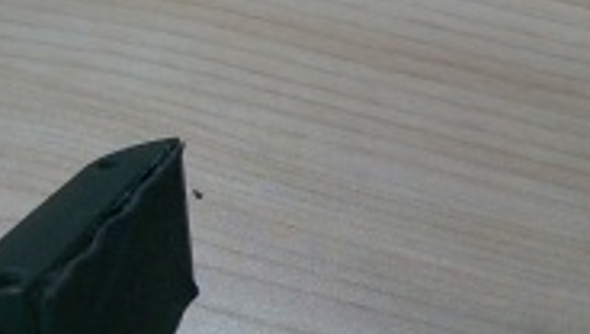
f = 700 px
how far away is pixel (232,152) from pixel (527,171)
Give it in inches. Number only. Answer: 2.5
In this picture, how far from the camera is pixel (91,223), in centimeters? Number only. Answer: 7.7
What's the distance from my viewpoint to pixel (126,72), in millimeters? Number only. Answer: 173
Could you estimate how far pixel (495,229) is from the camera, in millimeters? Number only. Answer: 138
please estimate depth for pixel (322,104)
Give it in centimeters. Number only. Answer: 16.0
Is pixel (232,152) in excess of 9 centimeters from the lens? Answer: yes
